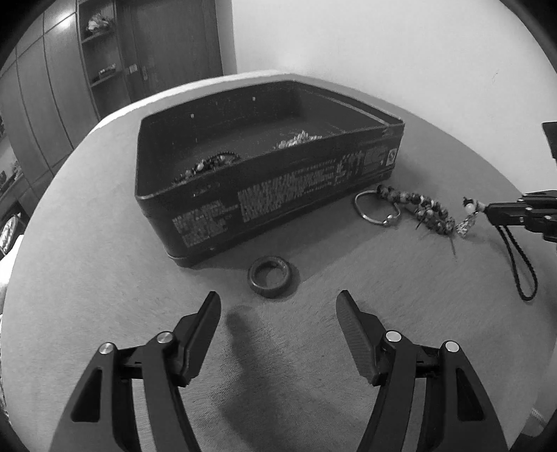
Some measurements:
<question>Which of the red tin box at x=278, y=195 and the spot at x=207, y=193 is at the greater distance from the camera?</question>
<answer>red tin box at x=278, y=195</answer>
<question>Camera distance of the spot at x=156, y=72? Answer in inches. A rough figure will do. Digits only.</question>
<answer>64</answer>
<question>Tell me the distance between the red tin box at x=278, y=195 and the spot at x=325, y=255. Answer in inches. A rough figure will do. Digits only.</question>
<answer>2</answer>
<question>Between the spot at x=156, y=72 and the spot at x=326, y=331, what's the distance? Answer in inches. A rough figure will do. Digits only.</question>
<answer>105</answer>
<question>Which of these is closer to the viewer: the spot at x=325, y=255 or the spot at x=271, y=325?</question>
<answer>spot at x=271, y=325</answer>
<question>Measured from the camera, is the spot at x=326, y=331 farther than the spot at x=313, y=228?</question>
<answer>no</answer>
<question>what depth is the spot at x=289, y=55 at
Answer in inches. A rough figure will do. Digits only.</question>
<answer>35</answer>
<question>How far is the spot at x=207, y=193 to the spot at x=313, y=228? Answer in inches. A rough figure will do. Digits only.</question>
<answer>3</answer>
